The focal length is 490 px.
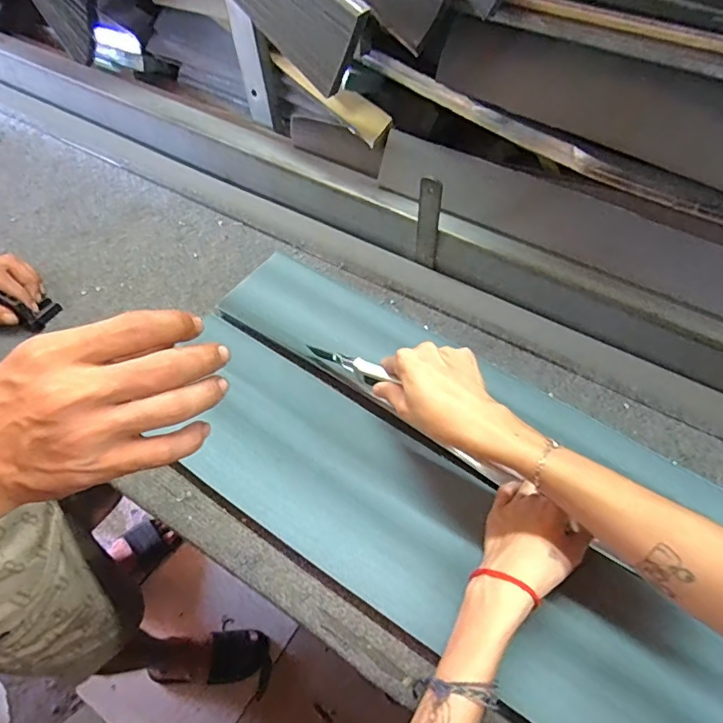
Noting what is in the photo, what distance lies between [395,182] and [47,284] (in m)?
0.469

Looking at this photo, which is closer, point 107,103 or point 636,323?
point 636,323

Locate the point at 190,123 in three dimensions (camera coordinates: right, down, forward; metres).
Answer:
(-0.243, -0.338, 0.695)

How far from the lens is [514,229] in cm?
56.6

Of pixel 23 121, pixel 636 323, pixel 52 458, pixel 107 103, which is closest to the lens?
pixel 52 458

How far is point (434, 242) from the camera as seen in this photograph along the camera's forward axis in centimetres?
58.4

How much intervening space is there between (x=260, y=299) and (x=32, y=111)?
67.7 centimetres

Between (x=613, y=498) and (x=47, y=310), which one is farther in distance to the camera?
(x=47, y=310)

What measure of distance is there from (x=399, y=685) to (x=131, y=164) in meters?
0.801

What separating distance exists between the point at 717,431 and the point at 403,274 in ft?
1.242

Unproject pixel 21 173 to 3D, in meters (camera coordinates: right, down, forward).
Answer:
(-0.546, -0.301, 0.786)

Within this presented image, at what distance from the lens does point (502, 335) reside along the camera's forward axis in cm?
57.2

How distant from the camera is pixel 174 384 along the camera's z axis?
0.879 feet

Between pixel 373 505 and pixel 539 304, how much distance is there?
0.975 feet

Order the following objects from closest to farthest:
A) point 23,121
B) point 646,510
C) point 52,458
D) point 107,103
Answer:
point 52,458, point 646,510, point 107,103, point 23,121

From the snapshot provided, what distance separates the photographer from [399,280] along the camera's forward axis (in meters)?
0.612

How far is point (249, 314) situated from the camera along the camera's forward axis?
0.574 m

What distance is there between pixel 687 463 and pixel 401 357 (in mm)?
327

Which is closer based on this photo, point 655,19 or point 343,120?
point 655,19

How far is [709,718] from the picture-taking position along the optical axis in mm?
359

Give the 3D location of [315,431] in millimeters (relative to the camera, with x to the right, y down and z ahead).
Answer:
(-46, 70, 486)

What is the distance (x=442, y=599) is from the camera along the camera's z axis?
402 mm

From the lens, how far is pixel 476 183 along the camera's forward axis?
21.72 inches
